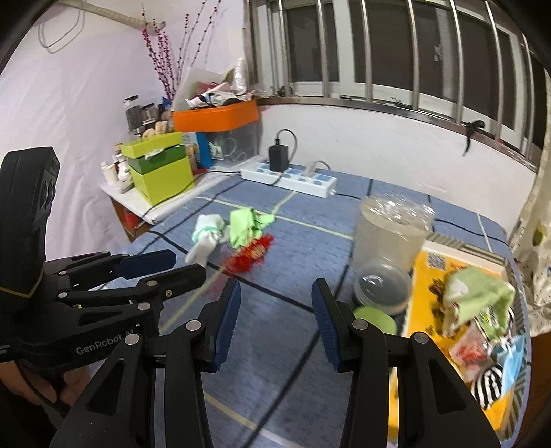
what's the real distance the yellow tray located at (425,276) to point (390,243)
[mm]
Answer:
About 128 mm.
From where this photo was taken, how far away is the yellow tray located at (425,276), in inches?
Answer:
About 10.3 in.
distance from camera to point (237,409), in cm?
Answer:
About 15.3 cm.
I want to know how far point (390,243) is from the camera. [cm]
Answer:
About 21.3 cm.
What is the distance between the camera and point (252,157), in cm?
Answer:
About 77.6 cm.
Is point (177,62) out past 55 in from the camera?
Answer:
Nope.
